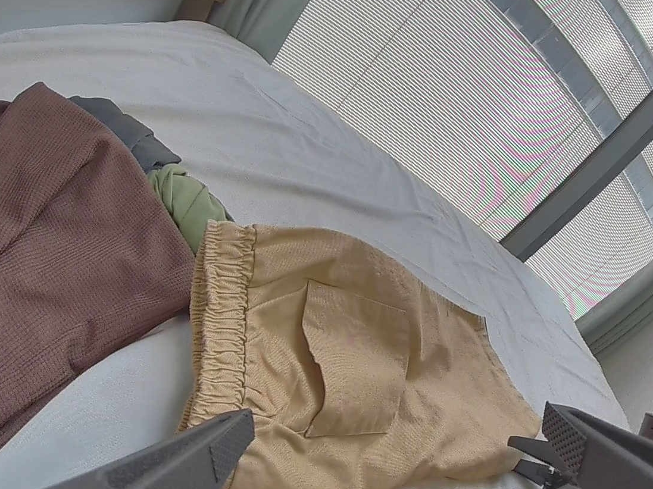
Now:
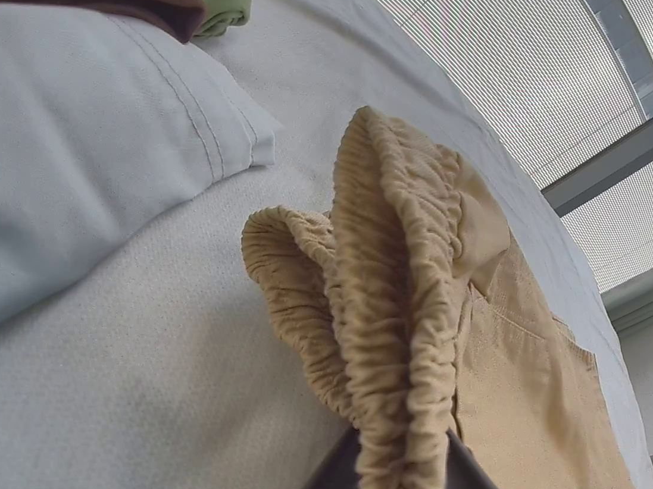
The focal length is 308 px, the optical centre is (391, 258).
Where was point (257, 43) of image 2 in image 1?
hidden
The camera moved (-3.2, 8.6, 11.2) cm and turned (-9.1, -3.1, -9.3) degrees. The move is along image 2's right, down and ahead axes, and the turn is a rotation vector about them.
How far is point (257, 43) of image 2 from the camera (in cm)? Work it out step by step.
Same point in image 1: hidden, so can't triangulate
Depth by eye ≈ 19.1 cm
